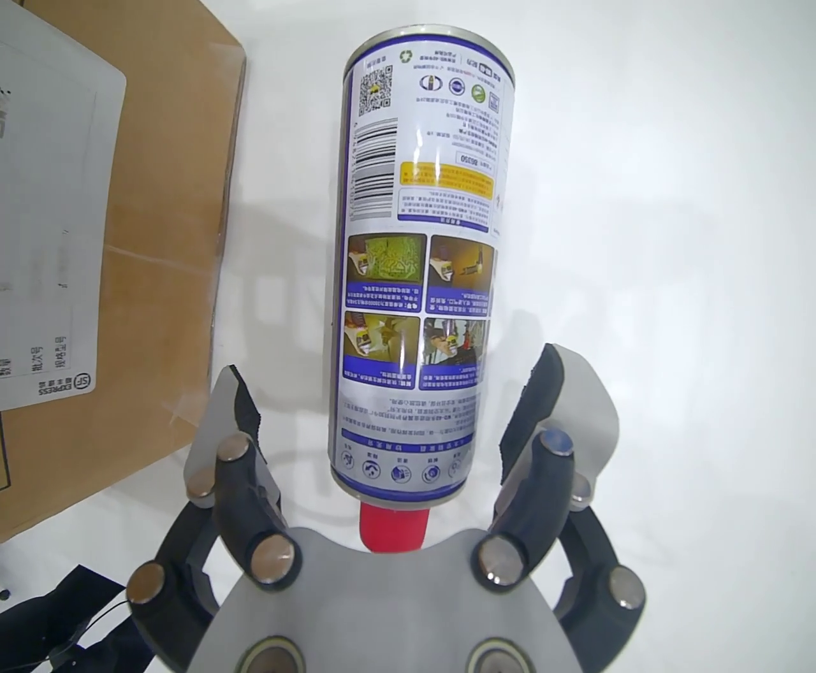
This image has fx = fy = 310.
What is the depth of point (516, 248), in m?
0.153
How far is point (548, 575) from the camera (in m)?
0.169
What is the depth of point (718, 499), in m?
0.145
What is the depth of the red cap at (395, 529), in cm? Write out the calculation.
True size ~ 3.1 cm
Edge pixels: (359, 526), (425, 532)
Size in the image = sqrt((425 - 359)**2 + (532 - 526)**2) = 66 px
Distance from the camera = focal length * true size / size in the image = 310 * 3.1 / 66 = 14.6 cm
